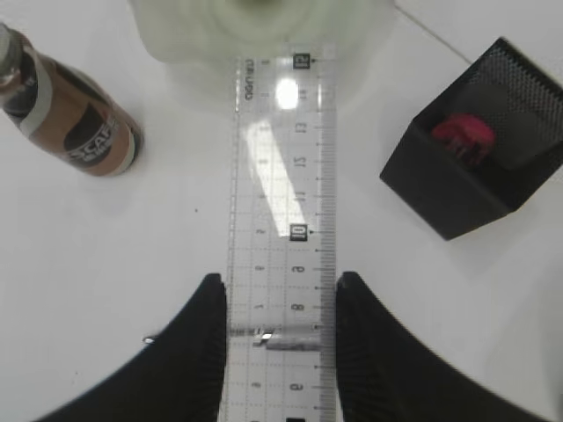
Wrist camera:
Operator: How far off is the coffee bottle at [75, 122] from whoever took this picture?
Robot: That's 28.0 cm.
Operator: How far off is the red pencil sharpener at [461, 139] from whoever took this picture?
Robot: That's 31.3 cm.
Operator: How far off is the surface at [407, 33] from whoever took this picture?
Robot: That's 37.4 cm.
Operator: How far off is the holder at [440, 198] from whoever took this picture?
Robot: That's 27.8 cm.
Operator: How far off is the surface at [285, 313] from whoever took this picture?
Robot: That's 11.0 cm.
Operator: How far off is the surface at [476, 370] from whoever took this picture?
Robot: That's 30.7 cm.
